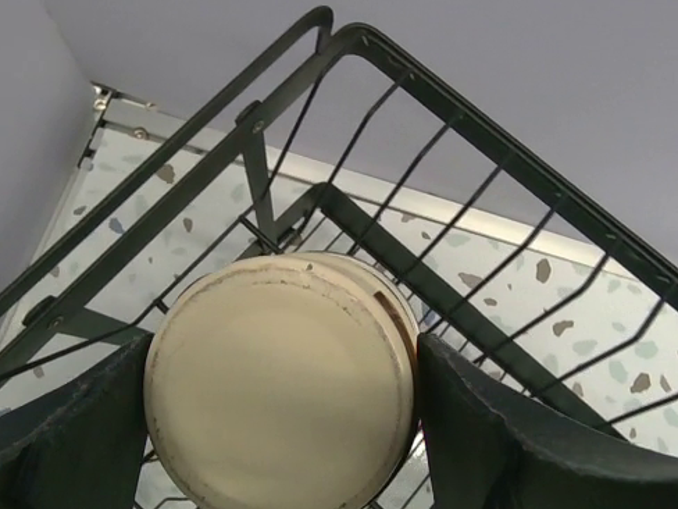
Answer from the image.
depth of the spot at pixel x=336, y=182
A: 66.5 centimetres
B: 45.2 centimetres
B: 45.2 centimetres
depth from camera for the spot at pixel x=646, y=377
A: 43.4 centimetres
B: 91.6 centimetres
A: 43.4 centimetres
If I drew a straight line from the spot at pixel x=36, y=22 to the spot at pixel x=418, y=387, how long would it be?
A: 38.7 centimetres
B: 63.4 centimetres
A: 38.7 centimetres
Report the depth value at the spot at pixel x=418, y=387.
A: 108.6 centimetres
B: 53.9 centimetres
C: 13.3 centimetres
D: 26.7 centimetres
C: 13.3 centimetres
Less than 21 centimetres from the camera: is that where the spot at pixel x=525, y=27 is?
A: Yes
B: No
B: No
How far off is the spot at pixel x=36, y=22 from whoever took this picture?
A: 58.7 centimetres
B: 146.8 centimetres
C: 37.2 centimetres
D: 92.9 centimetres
C: 37.2 centimetres
